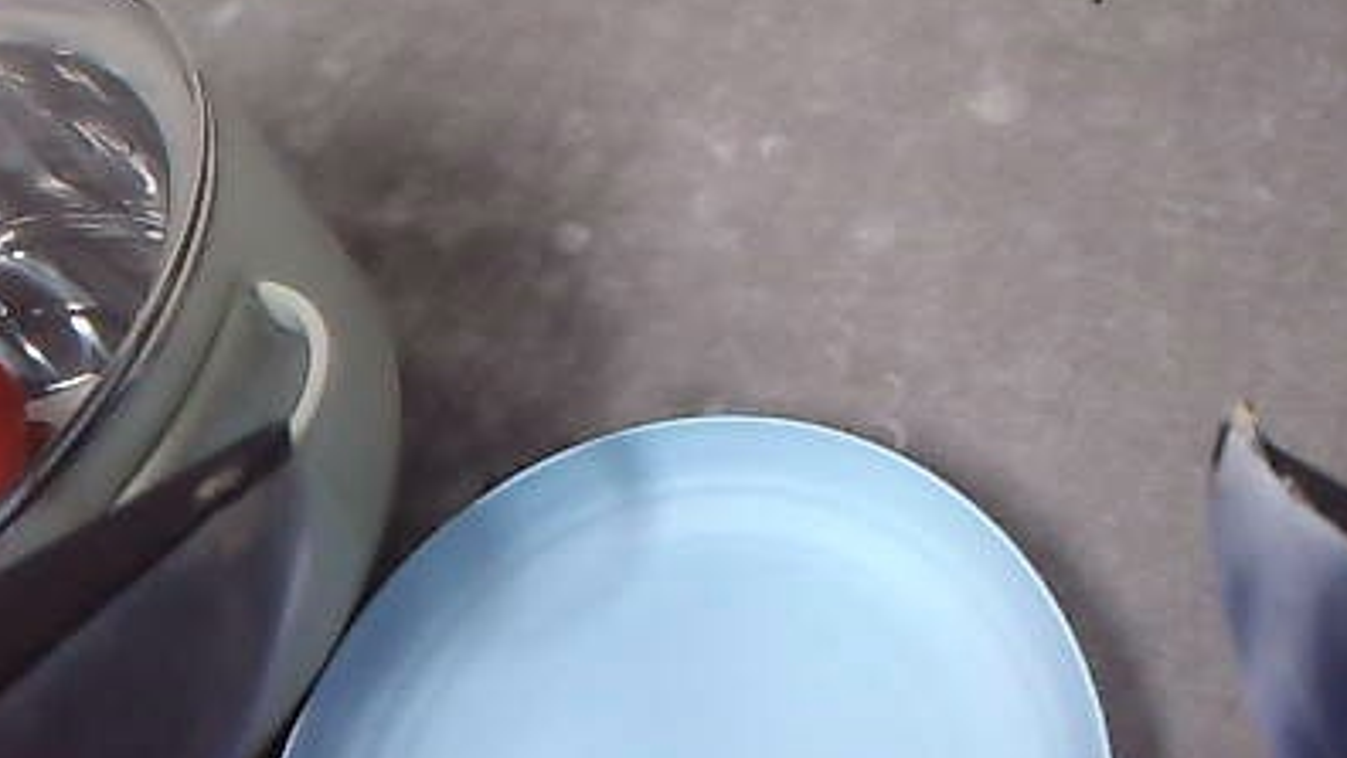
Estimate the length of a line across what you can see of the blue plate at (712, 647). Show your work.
Actual span ≈ 19.4 cm
Opposite edges: (307, 703), (1096, 703)
Span in the image = 1096 - 307 = 789 px
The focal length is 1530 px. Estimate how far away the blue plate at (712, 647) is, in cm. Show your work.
Distance from the camera = focal length × actual span / span in the image = 1530 × 19.4 / 789 = 37.6 cm
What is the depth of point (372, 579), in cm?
43.1
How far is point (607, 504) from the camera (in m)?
0.418
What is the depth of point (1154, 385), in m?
0.422
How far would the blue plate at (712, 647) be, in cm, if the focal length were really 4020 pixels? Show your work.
Distance from the camera = focal length × actual span / span in the image = 4020 × 19.4 / 789 = 98.8 cm
